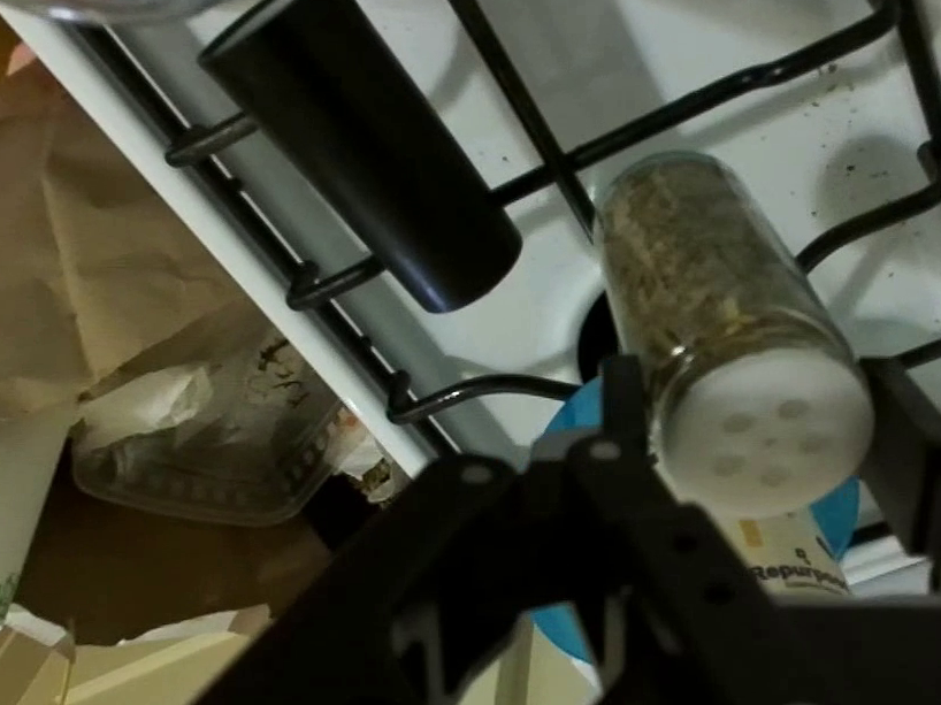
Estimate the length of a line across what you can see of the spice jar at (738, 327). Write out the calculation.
Actual span ≈ 3.7 cm
Edge pixels: (641, 360), (818, 301)
Span in pixels = √((818 − 641)² + (360 − 301)²) = 187 px
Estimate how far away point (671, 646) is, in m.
0.082
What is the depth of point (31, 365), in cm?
42.2
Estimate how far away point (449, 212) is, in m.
0.238
